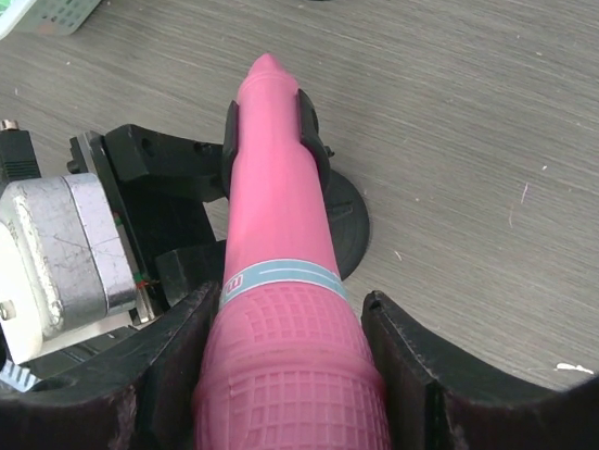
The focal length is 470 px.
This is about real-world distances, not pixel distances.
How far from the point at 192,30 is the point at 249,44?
5.8cm

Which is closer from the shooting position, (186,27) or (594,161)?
(594,161)

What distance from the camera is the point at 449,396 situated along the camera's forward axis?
62 mm

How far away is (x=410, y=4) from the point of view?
398 millimetres

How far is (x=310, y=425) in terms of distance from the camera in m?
0.09

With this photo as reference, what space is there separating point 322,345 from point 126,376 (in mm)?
43

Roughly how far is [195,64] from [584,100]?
1.100 feet

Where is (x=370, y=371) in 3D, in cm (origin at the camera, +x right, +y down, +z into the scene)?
(1.6, 3.3, 10.5)

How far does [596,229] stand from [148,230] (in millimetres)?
349

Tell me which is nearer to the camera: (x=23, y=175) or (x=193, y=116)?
(x=23, y=175)

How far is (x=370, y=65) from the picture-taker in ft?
1.34

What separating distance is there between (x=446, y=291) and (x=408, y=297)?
32mm

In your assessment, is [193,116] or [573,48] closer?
[573,48]

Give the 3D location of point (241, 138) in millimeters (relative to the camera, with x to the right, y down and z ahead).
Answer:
(-24, -36, 199)

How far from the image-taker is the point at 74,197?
0.13 m

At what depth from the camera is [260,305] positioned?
0.12 meters

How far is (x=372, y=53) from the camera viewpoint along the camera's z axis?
40.7 centimetres

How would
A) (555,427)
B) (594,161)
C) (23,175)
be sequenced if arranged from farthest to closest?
(594,161), (23,175), (555,427)

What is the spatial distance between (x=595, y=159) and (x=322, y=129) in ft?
0.73

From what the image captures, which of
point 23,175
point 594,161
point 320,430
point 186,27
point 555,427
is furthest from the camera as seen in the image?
point 186,27

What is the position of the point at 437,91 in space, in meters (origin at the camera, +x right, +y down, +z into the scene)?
(0.116, -0.111, 0.396)

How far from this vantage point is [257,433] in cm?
8.7

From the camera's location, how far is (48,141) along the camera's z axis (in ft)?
1.60
